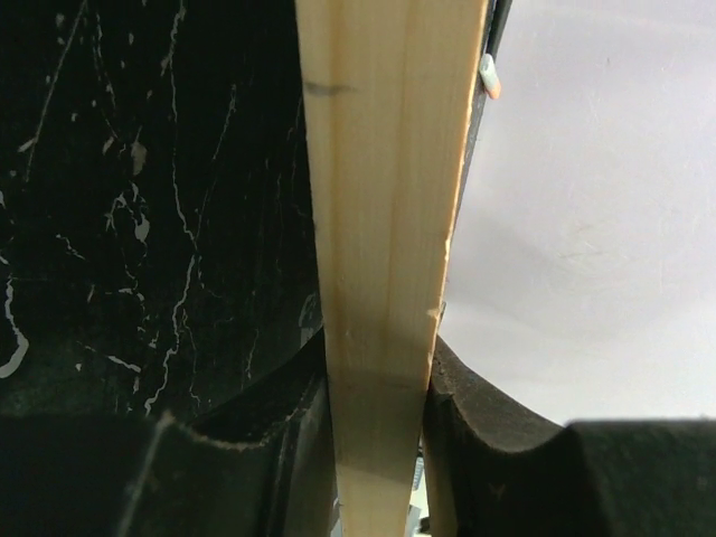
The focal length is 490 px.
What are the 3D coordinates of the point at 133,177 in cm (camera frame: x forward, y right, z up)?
(14.1, -6.3, 2.6)

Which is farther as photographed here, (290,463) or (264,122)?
(264,122)

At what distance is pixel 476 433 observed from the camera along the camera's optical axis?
6.5cm

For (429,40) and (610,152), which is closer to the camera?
(429,40)

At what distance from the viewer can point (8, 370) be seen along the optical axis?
0.400ft

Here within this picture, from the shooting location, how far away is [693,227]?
0.688 meters

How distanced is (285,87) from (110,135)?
0.293 feet

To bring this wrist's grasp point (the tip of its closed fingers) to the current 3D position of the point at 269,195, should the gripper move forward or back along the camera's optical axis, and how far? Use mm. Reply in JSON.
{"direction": "forward", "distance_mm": 65}

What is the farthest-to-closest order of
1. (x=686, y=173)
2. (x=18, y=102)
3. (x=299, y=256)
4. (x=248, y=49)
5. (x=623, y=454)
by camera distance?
(x=686, y=173), (x=299, y=256), (x=248, y=49), (x=18, y=102), (x=623, y=454)

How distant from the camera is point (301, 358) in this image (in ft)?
0.364

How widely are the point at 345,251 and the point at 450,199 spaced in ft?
0.066

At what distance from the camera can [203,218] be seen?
176mm

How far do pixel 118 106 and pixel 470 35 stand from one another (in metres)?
0.104

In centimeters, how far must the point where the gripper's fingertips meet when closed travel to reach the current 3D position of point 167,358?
8.3

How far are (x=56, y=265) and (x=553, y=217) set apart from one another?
29.74 inches

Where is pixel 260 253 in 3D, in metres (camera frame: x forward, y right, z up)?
(0.221, -0.043, 0.007)

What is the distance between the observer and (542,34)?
27.59 inches

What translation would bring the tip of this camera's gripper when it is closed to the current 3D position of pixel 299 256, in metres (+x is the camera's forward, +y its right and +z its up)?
(0.110, -0.038, 0.025)

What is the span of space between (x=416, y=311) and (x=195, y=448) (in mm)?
55

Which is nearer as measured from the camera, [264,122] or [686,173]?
[264,122]

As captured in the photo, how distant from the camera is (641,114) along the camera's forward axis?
67.7 centimetres

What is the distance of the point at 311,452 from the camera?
82 millimetres

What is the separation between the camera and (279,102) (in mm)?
200

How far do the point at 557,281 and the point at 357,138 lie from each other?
79.7 centimetres

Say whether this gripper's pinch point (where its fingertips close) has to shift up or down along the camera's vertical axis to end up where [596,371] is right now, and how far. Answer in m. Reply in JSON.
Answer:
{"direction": "down", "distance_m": 0.160}

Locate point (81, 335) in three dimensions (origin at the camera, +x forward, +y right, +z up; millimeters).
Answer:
(139, -77, -19)

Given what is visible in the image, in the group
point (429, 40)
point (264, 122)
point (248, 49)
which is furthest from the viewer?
point (264, 122)
